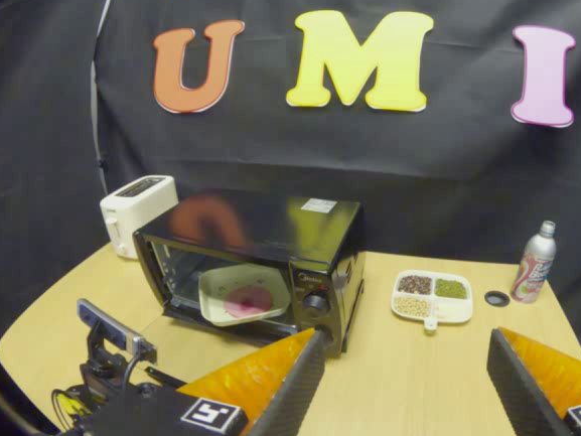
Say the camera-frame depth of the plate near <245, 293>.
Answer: About 20.7 inches.
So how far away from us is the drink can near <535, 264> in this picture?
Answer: Its depth is about 17.2 inches.
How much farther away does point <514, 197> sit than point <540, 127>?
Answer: It's 3.3 inches deeper.
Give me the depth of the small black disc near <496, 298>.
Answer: 19.7 inches, roughly.
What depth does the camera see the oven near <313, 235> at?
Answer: 17.8 inches from the camera.
